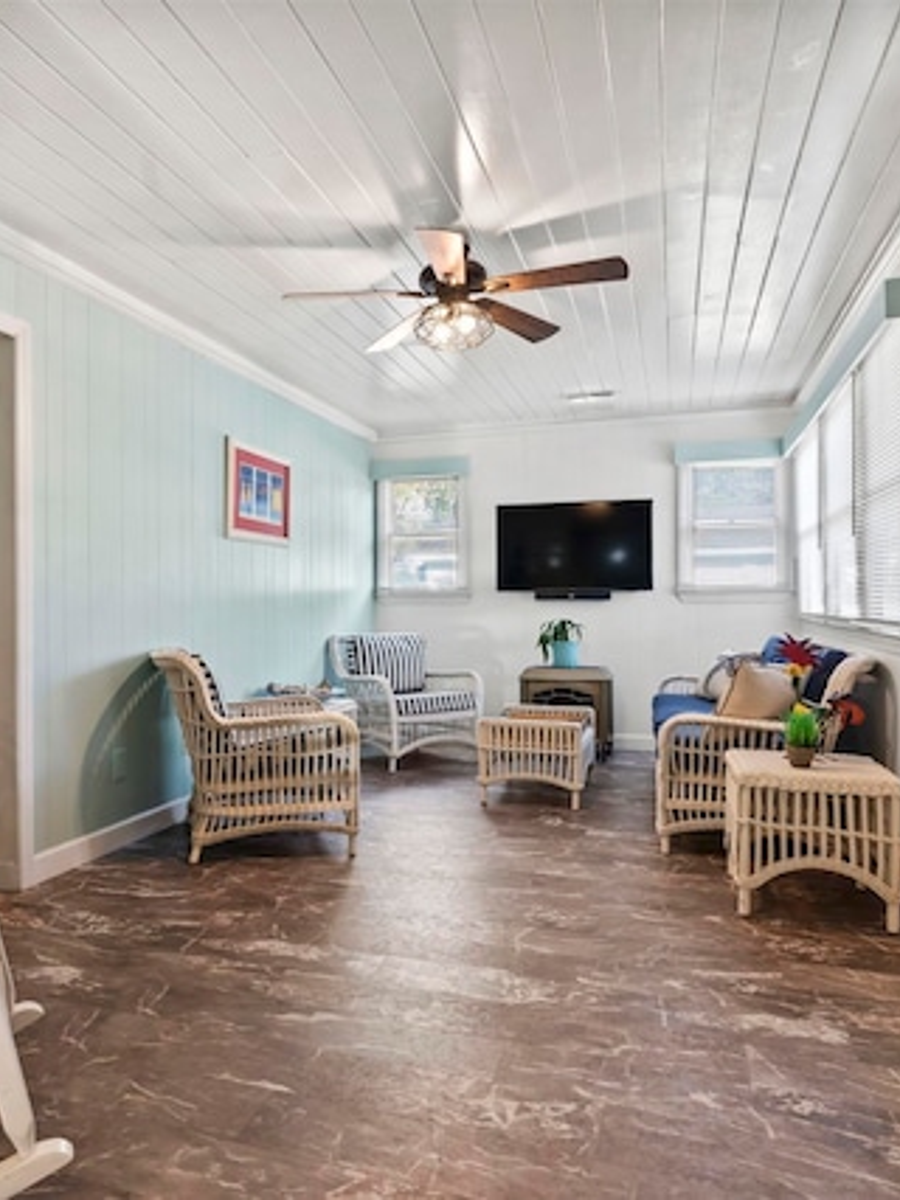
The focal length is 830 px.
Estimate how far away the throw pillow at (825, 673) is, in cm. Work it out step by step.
Endpoints: (835, 648), (807, 701)
Real size ≈ 26.6 cm
Size in the image = √((835 − 807)² + (701 − 648)²) = 60 px
Depth = focal length × real size / size in the image = 830 × 26.6 / 60 = 368.0 cm
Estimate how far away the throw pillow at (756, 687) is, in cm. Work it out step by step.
Endpoints: (720, 697), (796, 697)
Real size ≈ 32.5 cm
Size in the image = 796 − 720 = 76 px
Depth = focal length × real size / size in the image = 830 × 32.5 / 76 = 354.9 cm
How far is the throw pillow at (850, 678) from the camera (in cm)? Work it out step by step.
Endpoints: (866, 655), (823, 701)
Real size ≈ 24.2 cm
Size in the image = √((866 − 823)² + (701 − 655)²) = 63 px
Depth = focal length × real size / size in the image = 830 × 24.2 / 63 = 318.8 cm
